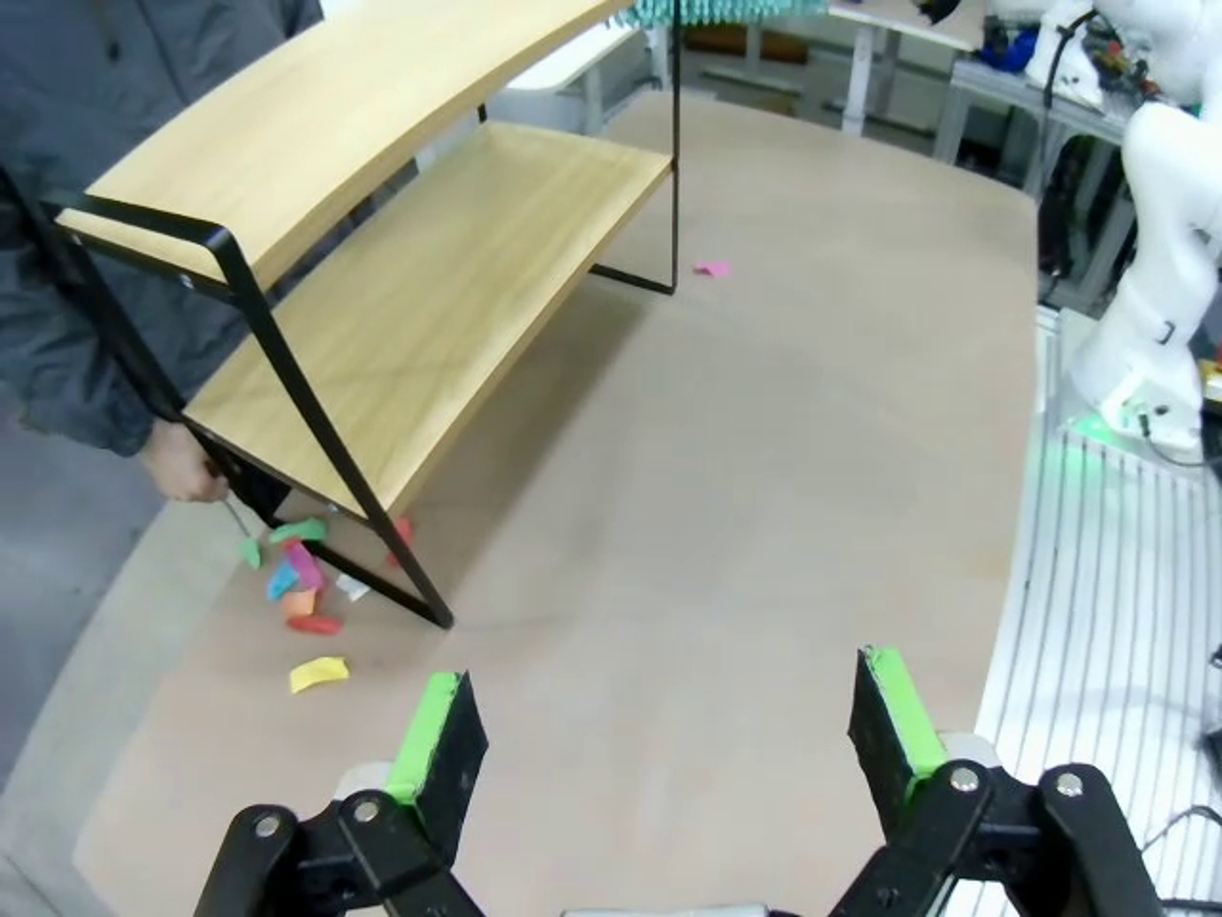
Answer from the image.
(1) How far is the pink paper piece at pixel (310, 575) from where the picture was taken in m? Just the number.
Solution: 0.536
